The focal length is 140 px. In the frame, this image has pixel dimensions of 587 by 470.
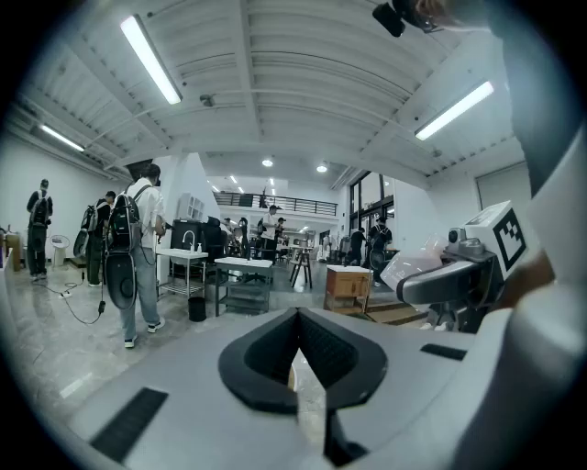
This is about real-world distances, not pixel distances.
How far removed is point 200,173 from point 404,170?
18.462 feet

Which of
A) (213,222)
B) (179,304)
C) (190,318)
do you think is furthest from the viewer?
(213,222)

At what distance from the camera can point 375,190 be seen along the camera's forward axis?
4.98 meters

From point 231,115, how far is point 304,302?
3117 millimetres

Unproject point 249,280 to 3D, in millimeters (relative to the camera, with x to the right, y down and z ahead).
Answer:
(-755, 732, 2155)

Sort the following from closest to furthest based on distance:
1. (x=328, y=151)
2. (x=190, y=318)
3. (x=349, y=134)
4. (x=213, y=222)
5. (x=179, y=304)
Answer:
1. (x=190, y=318)
2. (x=179, y=304)
3. (x=349, y=134)
4. (x=328, y=151)
5. (x=213, y=222)

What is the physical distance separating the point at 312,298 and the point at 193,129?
3562 millimetres

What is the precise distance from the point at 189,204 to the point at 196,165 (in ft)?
4.44

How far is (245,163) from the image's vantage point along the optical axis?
19.965 feet

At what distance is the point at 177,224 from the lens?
2050 mm

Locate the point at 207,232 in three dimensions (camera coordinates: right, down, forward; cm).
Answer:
(-157.9, -5.9, 226.9)

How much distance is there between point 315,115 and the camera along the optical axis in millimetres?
1592

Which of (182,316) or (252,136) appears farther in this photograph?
(252,136)

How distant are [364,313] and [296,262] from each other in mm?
1432

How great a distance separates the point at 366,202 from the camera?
561.0cm

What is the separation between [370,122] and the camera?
151.3 centimetres

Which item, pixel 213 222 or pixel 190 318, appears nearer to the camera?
pixel 190 318

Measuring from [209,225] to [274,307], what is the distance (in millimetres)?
1869

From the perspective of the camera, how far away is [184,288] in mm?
1736

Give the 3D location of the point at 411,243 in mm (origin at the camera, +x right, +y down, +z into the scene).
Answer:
(2937, 197, 2898)

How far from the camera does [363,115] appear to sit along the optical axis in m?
1.42

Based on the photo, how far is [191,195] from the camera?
3.25 metres

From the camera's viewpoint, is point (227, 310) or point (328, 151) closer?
point (227, 310)
